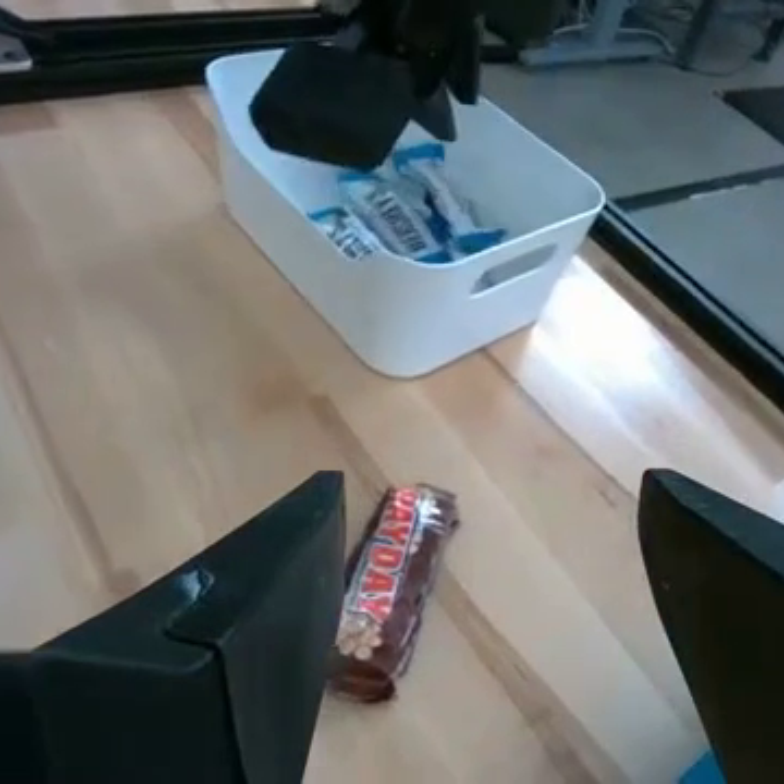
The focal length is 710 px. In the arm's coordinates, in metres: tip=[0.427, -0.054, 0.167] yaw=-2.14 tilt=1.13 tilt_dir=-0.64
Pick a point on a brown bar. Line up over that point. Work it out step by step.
Brown bar: pixel (388, 586)
Spot straight below the gripper: below the image
Gap right in the image ≈ -0.008 m
Gap up in the image ≈ 0.065 m
Image right, in the arm's axes = (cos(yaw), sin(yaw)) = (cos(-2.14), sin(-2.14)) = (-0.539, -0.842)
Image up, in the arm's axes = (-sin(yaw), cos(yaw)) = (0.842, -0.539)
Move = gap right × image right + gap up × image up = -0.008 × (-0.539, -0.842) + 0.065 × (0.842, -0.539) = (0.059, -0.028) m
Goal = tip + move = (0.427, -0.054) + (0.059, -0.028) = (0.486, -0.082) m
Distance to move = √(0.059² + (-0.028)²) = 0.065 m
Lined up before the move (within 0.02 m)? 0.065 ≥ 0.02, so no
